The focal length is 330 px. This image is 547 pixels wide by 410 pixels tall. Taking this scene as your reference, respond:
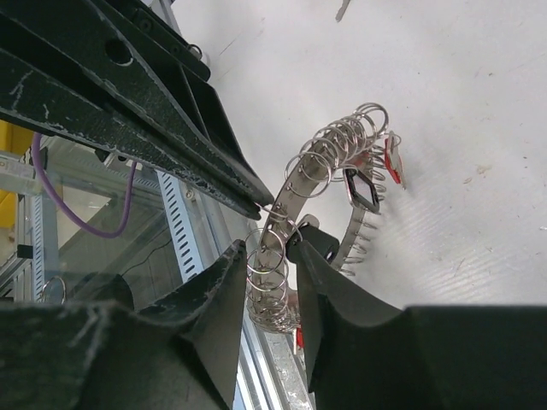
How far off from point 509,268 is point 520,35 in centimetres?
18.6

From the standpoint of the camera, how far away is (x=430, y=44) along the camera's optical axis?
30.3 cm

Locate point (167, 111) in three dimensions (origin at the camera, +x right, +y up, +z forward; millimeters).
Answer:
(-40, 36, 124)

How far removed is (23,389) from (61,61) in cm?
11.8

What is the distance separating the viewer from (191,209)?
433 mm

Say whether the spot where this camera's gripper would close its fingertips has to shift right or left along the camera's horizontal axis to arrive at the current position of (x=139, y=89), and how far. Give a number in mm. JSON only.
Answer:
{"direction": "left", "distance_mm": 48}

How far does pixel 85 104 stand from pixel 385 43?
0.304 meters

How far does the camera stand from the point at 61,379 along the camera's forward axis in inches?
1.17

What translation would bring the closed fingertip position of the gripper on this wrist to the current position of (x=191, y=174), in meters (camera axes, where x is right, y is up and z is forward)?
(-0.032, 0.031, -0.017)

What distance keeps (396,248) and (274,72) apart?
25.8 centimetres

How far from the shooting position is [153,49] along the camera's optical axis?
145mm

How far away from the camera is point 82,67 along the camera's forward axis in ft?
0.372

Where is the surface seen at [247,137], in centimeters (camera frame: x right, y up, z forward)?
(-3.3, 8.5, 40.6)

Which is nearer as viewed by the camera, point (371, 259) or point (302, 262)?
point (302, 262)

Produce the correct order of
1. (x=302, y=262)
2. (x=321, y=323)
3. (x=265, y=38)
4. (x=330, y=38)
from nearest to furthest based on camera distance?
(x=321, y=323) → (x=302, y=262) → (x=330, y=38) → (x=265, y=38)

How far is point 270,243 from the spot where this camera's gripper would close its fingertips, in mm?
16

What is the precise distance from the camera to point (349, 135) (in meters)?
0.175

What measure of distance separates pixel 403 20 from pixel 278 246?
28.7 cm

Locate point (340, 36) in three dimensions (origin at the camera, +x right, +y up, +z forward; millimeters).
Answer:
(72, 188, 363)

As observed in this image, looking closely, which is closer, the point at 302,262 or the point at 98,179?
the point at 302,262

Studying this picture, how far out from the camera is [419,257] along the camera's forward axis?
10.51 inches

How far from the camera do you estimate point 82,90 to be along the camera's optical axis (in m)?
0.118

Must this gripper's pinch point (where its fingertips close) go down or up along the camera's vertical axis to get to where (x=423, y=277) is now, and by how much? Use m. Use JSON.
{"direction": "down", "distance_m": 0.038}

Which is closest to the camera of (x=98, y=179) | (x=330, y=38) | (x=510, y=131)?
(x=510, y=131)

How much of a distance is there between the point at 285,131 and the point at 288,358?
236mm

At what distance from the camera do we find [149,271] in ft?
2.869

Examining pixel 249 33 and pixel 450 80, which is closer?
pixel 450 80
